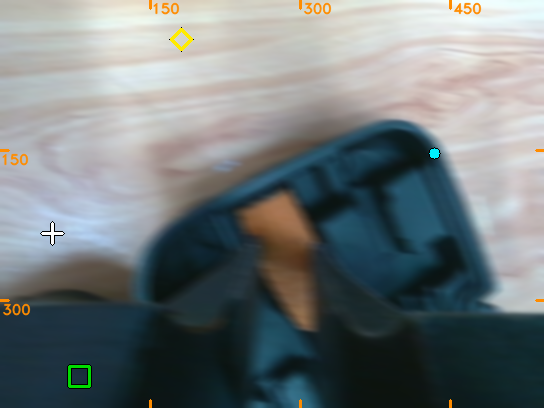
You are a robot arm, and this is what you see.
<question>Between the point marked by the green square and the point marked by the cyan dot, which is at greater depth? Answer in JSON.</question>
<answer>{"result": "point marked by the cyan dot"}</answer>
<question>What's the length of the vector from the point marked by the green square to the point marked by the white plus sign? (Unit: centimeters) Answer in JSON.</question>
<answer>{"result_cm": 14.1}</answer>
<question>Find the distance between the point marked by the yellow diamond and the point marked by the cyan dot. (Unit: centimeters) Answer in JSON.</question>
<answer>{"result_cm": 12.5}</answer>
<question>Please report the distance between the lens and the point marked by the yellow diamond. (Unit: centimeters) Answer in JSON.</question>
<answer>{"result_cm": 15.5}</answer>
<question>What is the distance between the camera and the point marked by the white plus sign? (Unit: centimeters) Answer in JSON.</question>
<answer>{"result_cm": 15.1}</answer>
